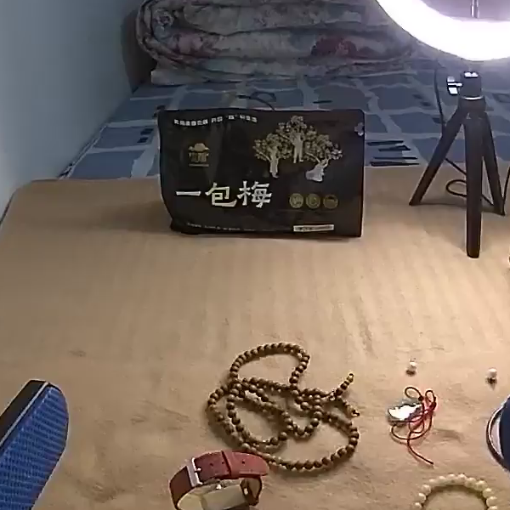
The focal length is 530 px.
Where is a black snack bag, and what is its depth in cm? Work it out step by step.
Pixel: (235, 170)
Edges: (160, 171), (362, 173)
Apparent span = sqrt((362 - 160)**2 + (173 - 171)**2) = 202 px
Real span ~ 23.4 cm
Depth = focal length * real span / apparent span = 530 * 23.4 / 202 = 61.4 cm
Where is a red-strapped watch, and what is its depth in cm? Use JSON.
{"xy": [240, 473], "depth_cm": 29.3}
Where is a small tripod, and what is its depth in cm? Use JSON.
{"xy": [481, 158], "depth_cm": 56.1}
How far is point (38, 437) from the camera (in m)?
0.093
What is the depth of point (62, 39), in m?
0.855
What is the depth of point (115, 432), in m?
0.372
